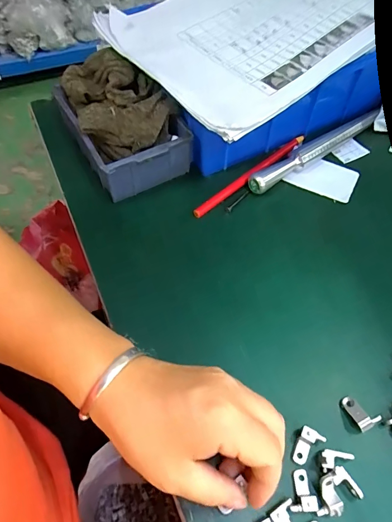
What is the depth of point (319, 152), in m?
0.390
